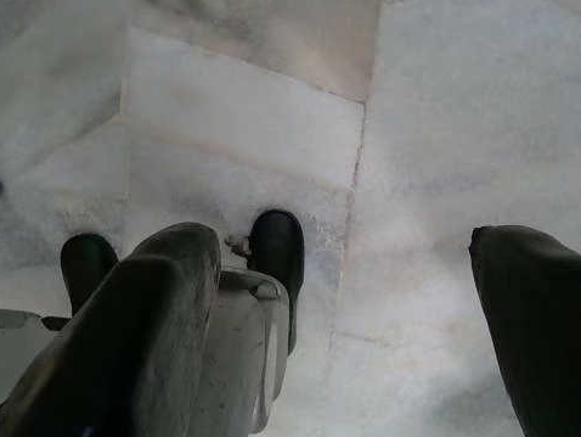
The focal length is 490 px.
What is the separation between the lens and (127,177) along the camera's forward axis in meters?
0.635

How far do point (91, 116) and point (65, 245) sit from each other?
16.5 cm

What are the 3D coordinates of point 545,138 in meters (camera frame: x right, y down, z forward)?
(0.332, -0.104, 0.616)

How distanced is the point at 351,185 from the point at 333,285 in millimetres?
132

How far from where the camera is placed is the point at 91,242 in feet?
2.066

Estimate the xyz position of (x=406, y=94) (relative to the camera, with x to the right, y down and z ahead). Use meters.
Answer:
(0.148, -0.158, 0.615)

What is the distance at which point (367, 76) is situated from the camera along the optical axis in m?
0.615

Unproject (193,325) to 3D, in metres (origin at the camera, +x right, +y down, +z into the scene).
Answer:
(-0.015, 0.017, 0.079)

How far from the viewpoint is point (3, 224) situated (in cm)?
64.5

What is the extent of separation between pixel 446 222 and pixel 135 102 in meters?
0.425

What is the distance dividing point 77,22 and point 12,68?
0.324ft

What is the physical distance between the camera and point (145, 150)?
24.87 inches

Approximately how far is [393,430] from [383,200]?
0.308 m

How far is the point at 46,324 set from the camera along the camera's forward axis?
50.7 cm

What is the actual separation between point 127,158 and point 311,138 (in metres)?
0.235

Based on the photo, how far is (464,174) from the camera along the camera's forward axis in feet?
2.042

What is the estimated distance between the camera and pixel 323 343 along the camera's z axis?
0.646 meters

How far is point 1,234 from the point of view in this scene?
0.646 metres
